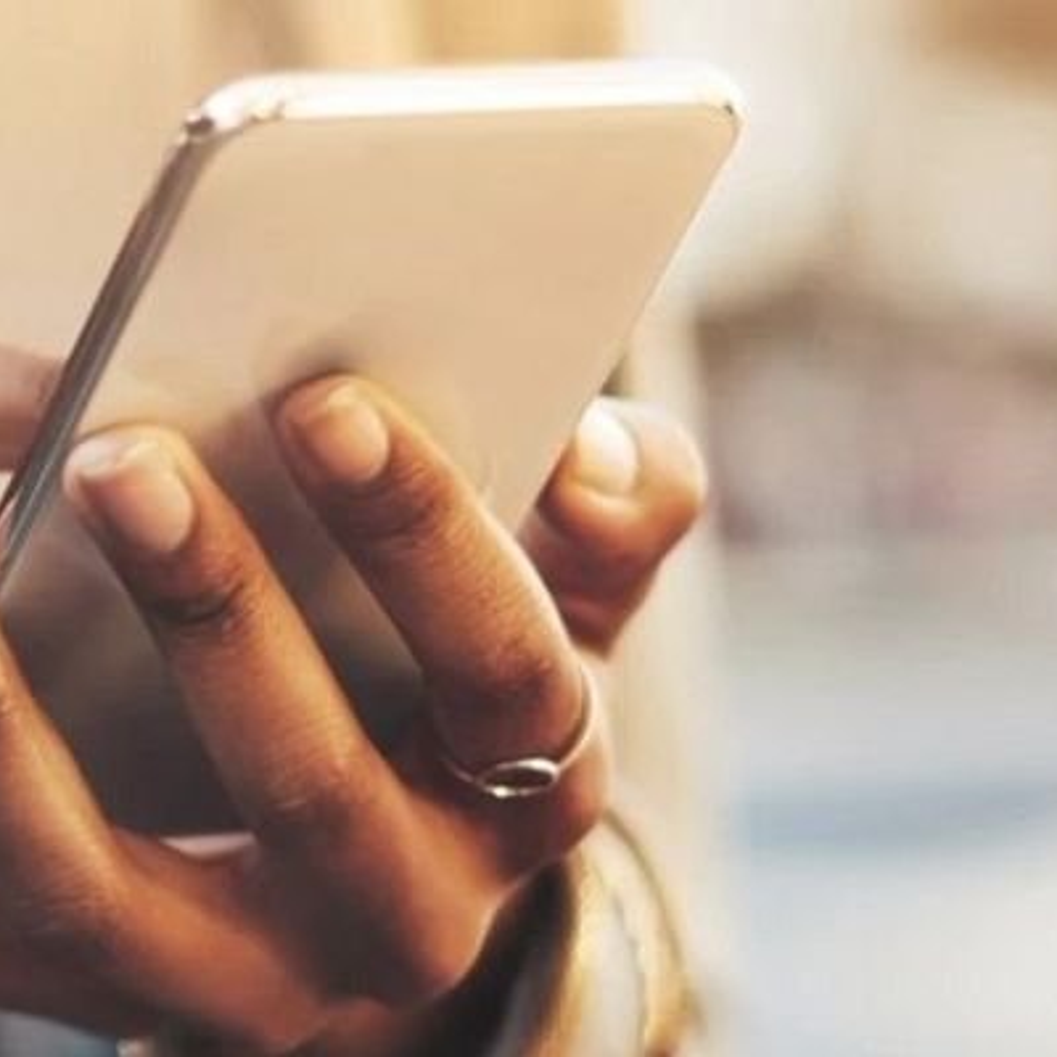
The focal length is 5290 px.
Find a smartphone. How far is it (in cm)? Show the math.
Pixel: (344, 286)
Opposite edges: (33, 688), (609, 64)
Span in pixels = √((609 - 33)² + (688 - 64)²) = 849 px
Physical span ≈ 11.5 cm
Distance from the camera = focal length · physical span / span in pixels = 5290 · 11.5 / 849 = 71.7 cm
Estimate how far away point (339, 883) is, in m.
0.777
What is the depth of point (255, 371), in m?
0.716
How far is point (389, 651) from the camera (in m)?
0.745
